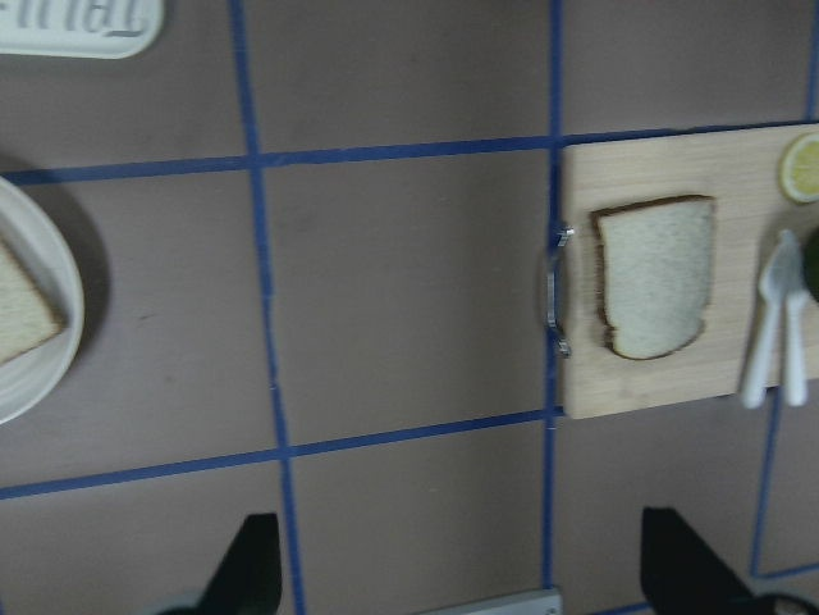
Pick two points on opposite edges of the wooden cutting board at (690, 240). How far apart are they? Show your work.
Physical size ≈ 23.6 cm
Edges: (690, 135), (690, 399)
Size in pixels = 399 - 135 = 264 px
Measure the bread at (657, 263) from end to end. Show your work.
Physical size ≈ 13.5 cm
Edges: (652, 201), (666, 354)
Size in pixels = √((666 - 652)² + (354 - 201)²) = 154 px
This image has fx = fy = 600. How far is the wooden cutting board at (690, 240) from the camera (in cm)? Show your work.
Distance from the camera = focal length × physical size / size in pixels = 600 × 23.6 / 264 = 53.6 cm
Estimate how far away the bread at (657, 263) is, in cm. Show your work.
Distance from the camera = focal length × physical size / size in pixels = 600 × 13.5 / 154 = 52.6 cm
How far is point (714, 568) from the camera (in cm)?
11.4
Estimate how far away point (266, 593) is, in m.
0.133
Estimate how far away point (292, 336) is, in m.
0.479
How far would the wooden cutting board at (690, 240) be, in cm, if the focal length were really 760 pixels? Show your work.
Distance from the camera = focal length × physical size / size in pixels = 760 × 23.6 / 264 = 67.9 cm
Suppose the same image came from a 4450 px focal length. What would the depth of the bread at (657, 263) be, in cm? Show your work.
Distance from the camera = focal length × physical size / size in pixels = 4450 × 13.5 / 154 = 390.1 cm
